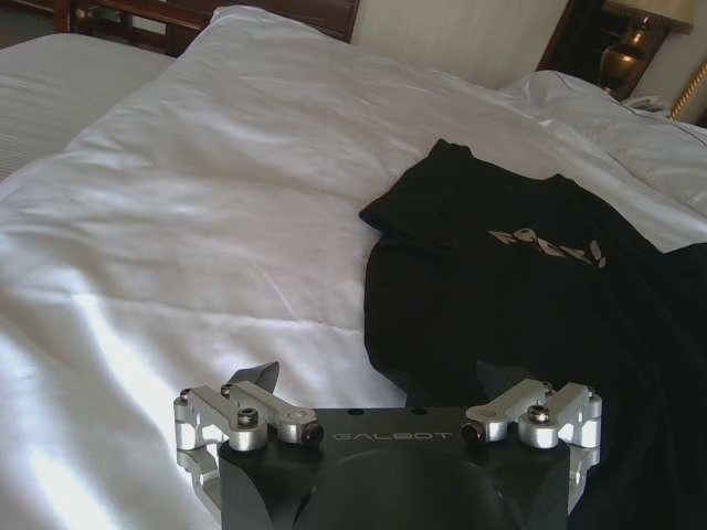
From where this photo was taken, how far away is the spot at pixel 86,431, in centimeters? 22.7
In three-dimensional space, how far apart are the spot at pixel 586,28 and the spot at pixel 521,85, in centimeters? 208.7
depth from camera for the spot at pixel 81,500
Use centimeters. 20.3
